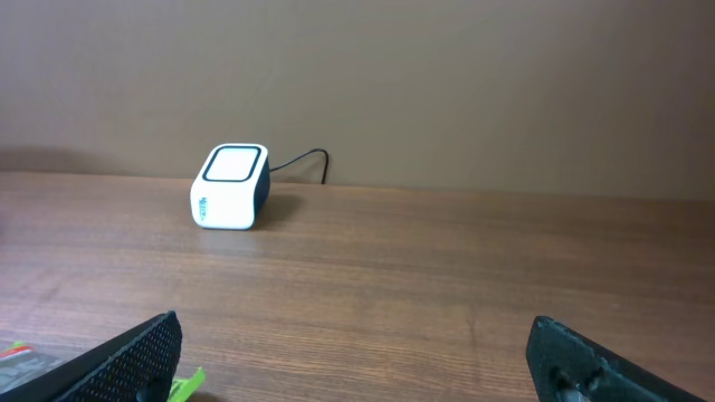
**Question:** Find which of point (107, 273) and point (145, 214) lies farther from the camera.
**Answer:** point (145, 214)

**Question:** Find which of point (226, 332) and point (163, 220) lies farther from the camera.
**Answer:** point (163, 220)

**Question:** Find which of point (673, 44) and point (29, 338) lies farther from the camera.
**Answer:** point (673, 44)

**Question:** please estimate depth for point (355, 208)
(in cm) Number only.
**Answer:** 55.8

